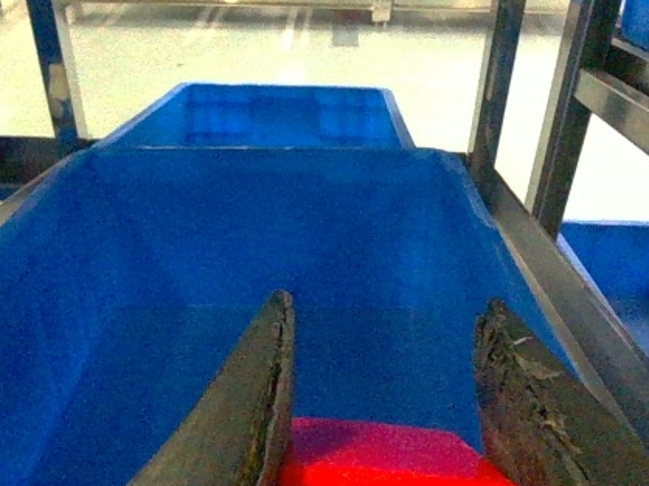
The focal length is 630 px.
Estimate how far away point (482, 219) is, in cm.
43.7
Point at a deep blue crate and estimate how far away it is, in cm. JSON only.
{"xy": [197, 114], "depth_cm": 99.3}
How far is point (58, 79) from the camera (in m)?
0.924
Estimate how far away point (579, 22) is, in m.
0.866
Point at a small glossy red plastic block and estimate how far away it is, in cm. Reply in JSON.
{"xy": [357, 479], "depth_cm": 7.4}
